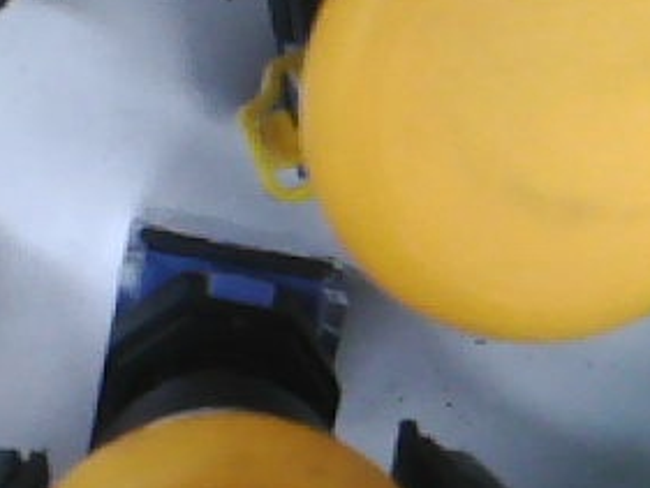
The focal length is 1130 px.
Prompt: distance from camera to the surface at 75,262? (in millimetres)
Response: 164mm

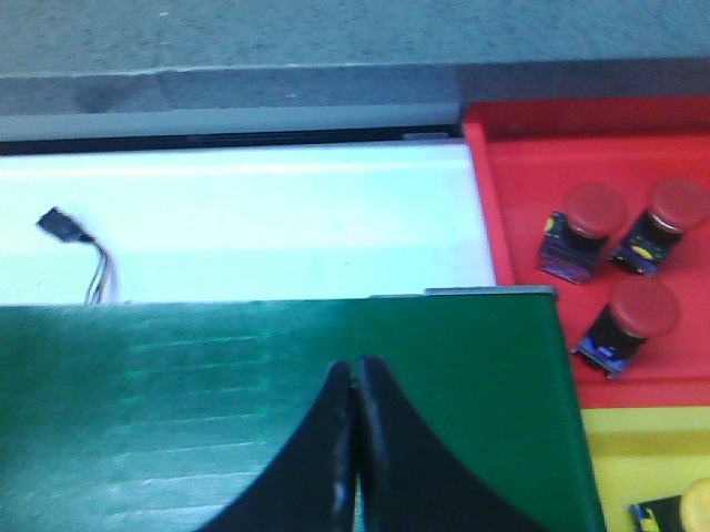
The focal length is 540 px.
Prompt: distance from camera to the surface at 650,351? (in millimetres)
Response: 371mm

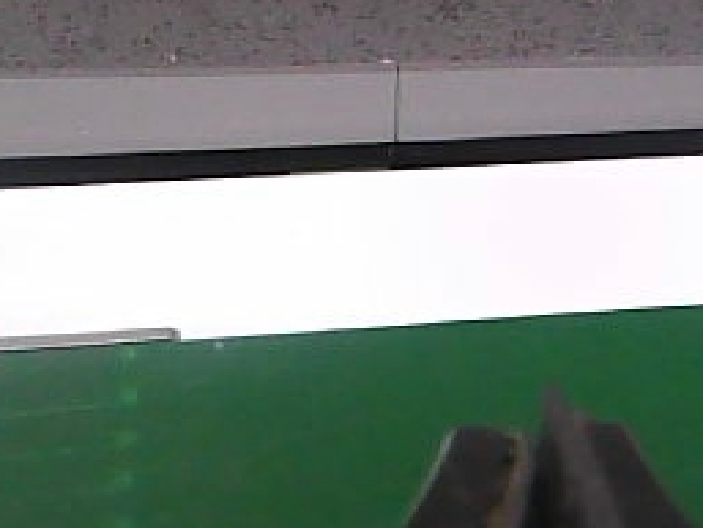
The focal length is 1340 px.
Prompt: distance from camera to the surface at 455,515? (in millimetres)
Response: 101mm

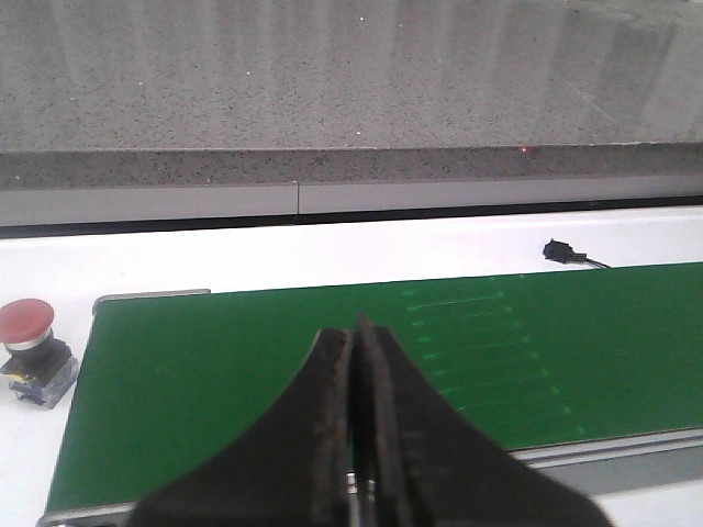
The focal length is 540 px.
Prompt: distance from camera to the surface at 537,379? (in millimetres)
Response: 360mm

